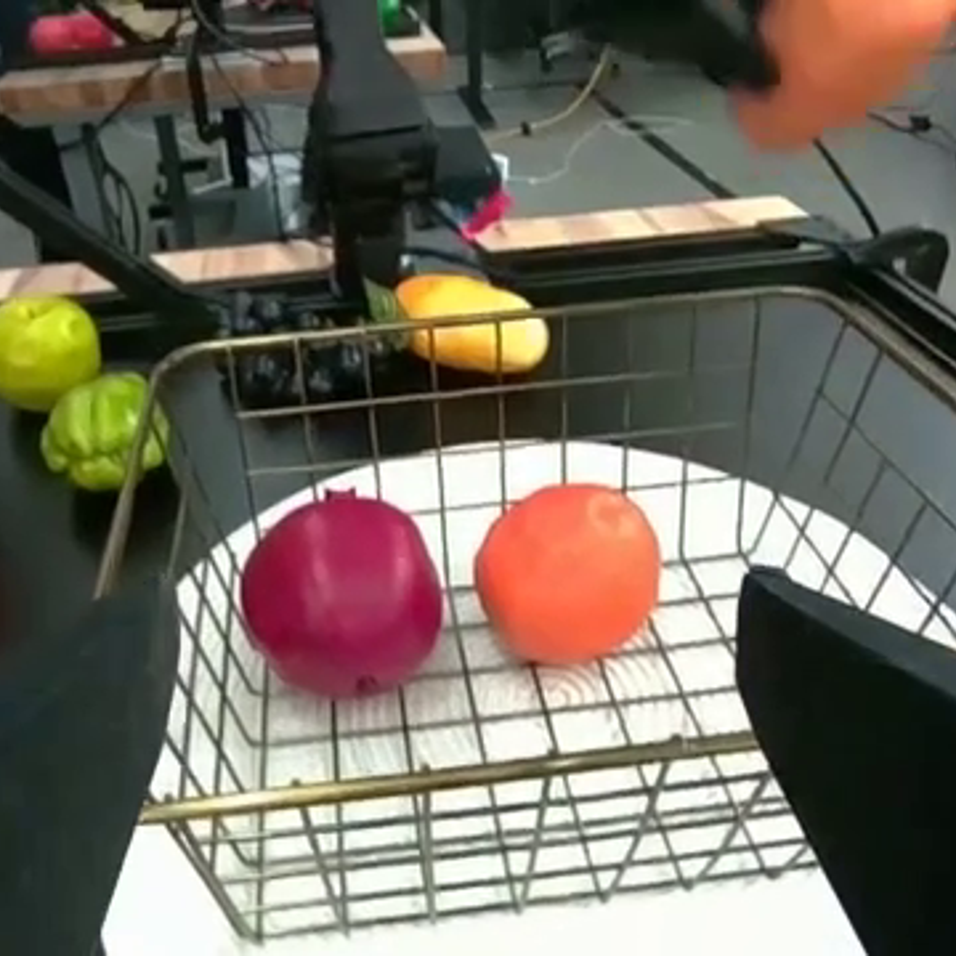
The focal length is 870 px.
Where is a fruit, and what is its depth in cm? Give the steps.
Location: (566, 558)
Opposite edges: (486, 615), (652, 532)
Apparent size = sqrt((652 - 486)^2 + (615 - 532)^2) = 186 px
Physical size: about 7.4 cm
Distance from the camera = focal length * physical size / apparent size = 870 * 7.4 / 186 = 34.6 cm
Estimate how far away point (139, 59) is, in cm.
148.6
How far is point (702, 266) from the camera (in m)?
0.659
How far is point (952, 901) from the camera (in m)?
0.071
